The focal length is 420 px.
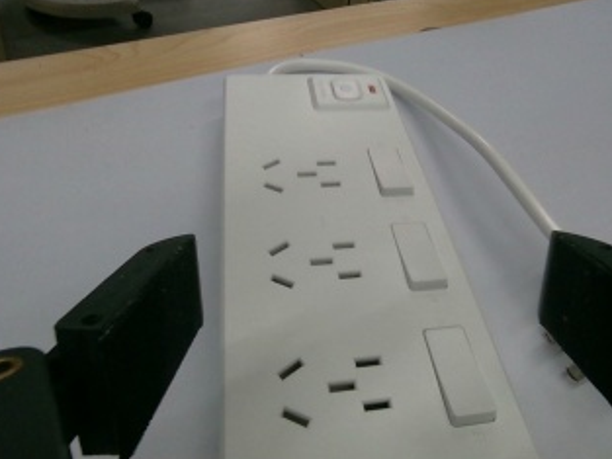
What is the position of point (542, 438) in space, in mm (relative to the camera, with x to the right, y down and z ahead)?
(79, 70, 137)

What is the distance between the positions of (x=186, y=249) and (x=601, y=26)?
417 millimetres

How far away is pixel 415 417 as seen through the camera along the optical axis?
0.117 metres

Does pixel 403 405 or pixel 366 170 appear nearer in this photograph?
pixel 403 405

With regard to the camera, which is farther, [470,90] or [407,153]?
[470,90]

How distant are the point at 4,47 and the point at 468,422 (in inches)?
69.92

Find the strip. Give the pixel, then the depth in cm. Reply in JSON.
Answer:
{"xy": [350, 260], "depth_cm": 14.9}

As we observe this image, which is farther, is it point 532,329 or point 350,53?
point 350,53

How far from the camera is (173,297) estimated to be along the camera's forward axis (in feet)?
0.288

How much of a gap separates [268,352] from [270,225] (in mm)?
49

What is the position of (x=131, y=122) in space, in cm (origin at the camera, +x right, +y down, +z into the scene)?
(-9.3, -5.8, 23.0)

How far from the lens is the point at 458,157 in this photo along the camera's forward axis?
0.227 meters

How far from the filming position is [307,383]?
121 millimetres

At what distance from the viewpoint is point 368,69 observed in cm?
26.4

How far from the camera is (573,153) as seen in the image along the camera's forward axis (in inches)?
9.26

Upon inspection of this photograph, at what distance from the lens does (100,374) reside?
0.066 m

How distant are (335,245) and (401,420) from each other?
0.204 ft

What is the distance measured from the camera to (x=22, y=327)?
0.154 meters
